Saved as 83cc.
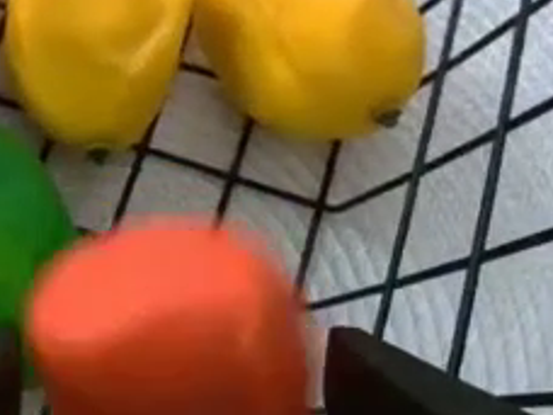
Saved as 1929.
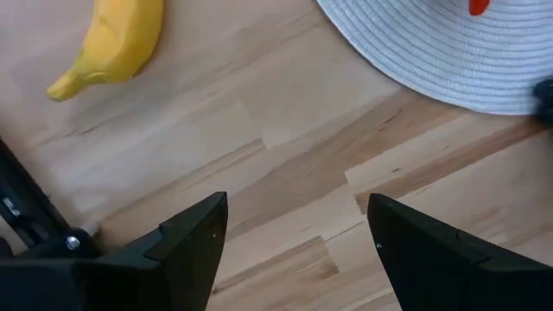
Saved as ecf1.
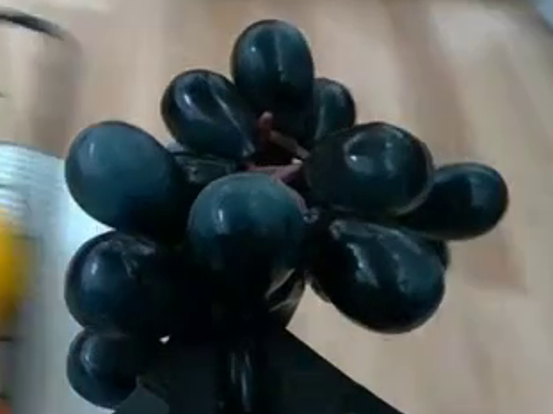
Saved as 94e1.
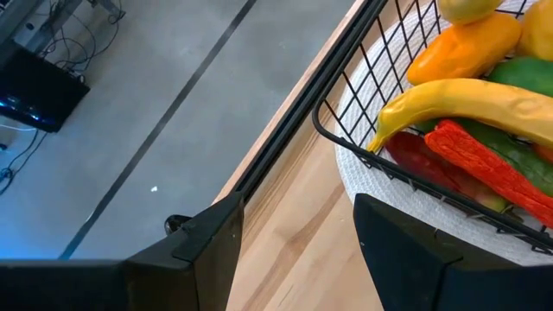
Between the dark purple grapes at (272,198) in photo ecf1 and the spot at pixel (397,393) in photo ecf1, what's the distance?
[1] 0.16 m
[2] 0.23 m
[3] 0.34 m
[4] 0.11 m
2
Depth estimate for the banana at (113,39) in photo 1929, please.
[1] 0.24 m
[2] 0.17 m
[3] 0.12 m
2
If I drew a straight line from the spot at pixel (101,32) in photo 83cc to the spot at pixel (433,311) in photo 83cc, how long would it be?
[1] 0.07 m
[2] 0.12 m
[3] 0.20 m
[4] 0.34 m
2
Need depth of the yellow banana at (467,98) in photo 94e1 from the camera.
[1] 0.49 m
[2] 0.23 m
2
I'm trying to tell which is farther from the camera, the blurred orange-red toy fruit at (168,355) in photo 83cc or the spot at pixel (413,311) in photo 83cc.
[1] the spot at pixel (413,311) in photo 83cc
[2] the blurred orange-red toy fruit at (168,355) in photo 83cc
1
